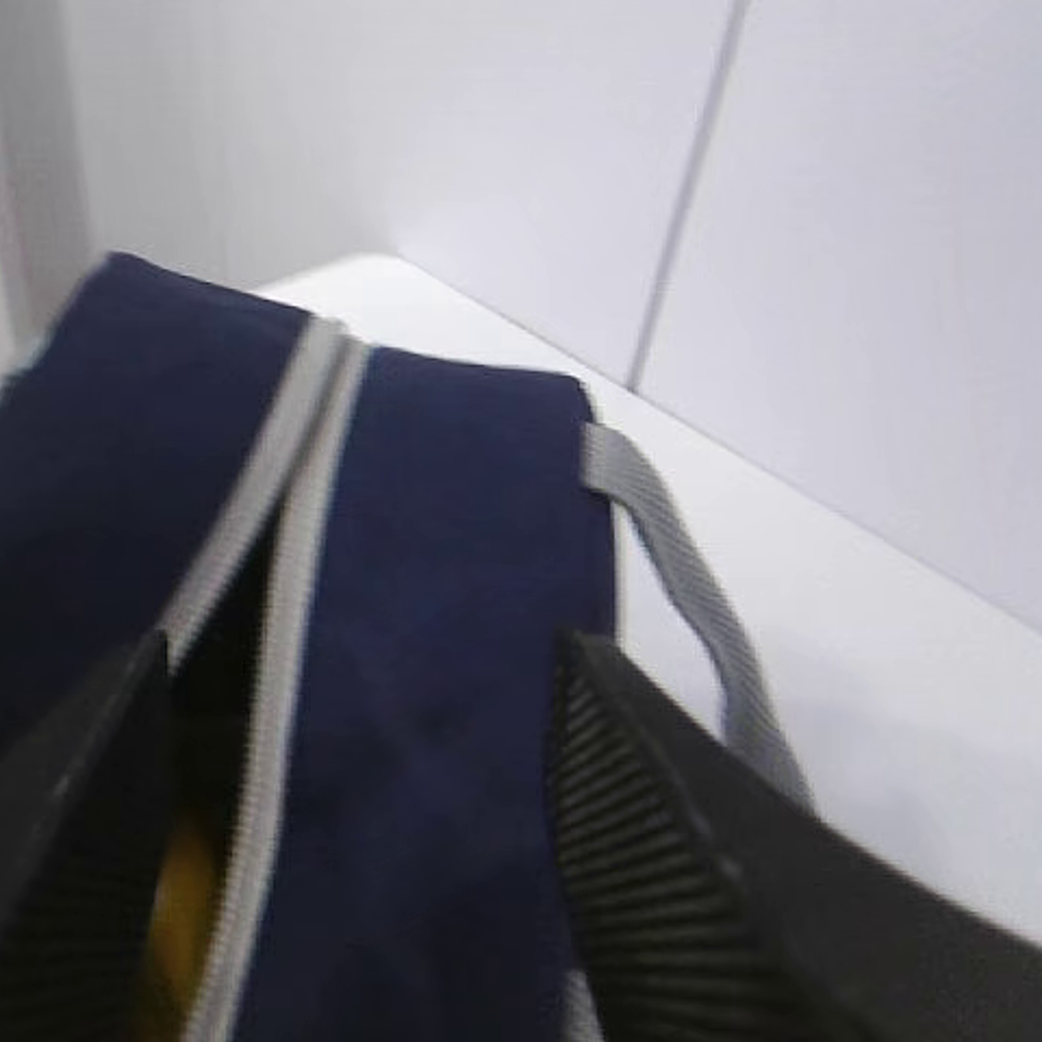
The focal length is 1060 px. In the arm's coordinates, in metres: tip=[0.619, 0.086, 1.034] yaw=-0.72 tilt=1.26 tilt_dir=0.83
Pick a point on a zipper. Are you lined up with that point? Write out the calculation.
Zipper: at (311, 487)
Where the gripper would land if it went straight down: (323, 947)
Error right in the picture ~ -0.006 m
Error up in the picture ~ 0.078 m
Picture right, in the arm's axes = (cos(yaw), sin(yaw)) = (cos(-0.72), sin(-0.72)) = (0.752, -0.659)
Picture up, in the arm's axes = (-sin(yaw), cos(yaw)) = (0.659, 0.752)
Move = error right * picture right + error up * picture up = -0.006 * (0.752, -0.659) + 0.078 * (0.659, 0.752) = (0.047, 0.063) m
Goal = tip + move = (0.619, 0.086) + (0.047, 0.063) = (0.666, 0.149) m
Distance to move = sqrt(0.047**2 + 0.063**2) = 0.079 m
Lined up (within 0.02 m)? 0.079 >= 0.02, so no
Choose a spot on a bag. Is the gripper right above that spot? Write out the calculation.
Bag: at (291, 543)
Where the gripper would land if it went straight down: (323, 947)
Error right in the picture ~ -0.008 m
Error up in the picture ~ 0.066 m
Picture right, in the arm's axes = (cos(yaw), sin(yaw)) = (cos(-0.72), sin(-0.72)) = (0.752, -0.659)
Picture up, in the arm's axes = (-sin(yaw), cos(yaw)) = (0.659, 0.752)
Move = error right * picture right + error up * picture up = -0.008 * (0.752, -0.659) + 0.066 * (0.659, 0.752) = (0.037, 0.055) m
Goal = tip + move = (0.619, 0.086) + (0.037, 0.055) = (0.656, 0.141) m
Distance to move = sqrt(0.037**2 + 0.055**2) = 0.066 m
Lined up (within 0.02 m)? 0.066 >= 0.02, so no
